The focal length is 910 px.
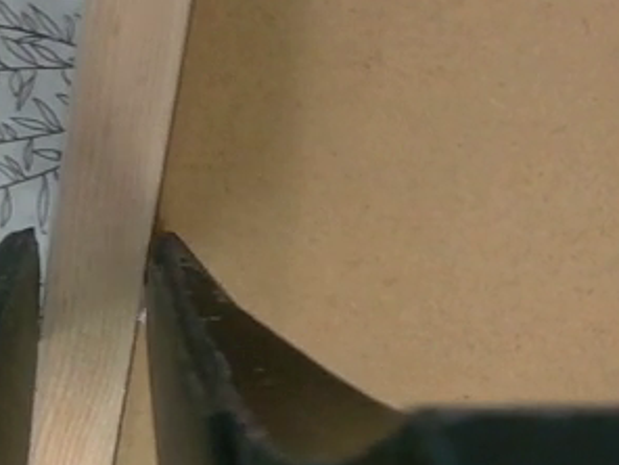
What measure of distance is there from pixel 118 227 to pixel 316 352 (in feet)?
0.163

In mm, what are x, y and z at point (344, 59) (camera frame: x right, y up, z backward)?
(5, 28, -149)

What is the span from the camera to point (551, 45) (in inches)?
6.07

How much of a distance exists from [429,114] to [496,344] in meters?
0.046

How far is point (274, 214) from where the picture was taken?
158mm

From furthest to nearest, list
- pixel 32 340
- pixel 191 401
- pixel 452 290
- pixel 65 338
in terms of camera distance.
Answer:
pixel 452 290 > pixel 65 338 > pixel 32 340 > pixel 191 401

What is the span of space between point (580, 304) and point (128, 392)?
0.081 metres

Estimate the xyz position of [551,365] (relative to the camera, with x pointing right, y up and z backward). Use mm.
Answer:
(42, -23, -180)

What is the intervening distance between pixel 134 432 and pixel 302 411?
0.099 m

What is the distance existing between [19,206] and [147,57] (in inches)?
1.69

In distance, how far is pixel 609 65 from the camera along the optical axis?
15.8 centimetres

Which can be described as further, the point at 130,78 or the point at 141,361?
the point at 141,361

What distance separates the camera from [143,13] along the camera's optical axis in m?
0.125

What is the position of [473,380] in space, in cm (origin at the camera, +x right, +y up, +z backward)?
(2.8, -2.6, -17.9)

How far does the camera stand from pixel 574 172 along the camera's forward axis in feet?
0.539

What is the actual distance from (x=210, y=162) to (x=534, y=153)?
54 mm

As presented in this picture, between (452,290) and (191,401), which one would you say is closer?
(191,401)

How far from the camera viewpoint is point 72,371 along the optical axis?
147mm

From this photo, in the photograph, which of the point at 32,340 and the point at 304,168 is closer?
the point at 32,340

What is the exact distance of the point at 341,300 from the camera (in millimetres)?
167

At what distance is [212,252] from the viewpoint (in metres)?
0.159

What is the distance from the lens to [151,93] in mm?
130

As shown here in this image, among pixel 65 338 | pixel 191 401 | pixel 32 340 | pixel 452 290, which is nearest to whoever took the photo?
pixel 191 401
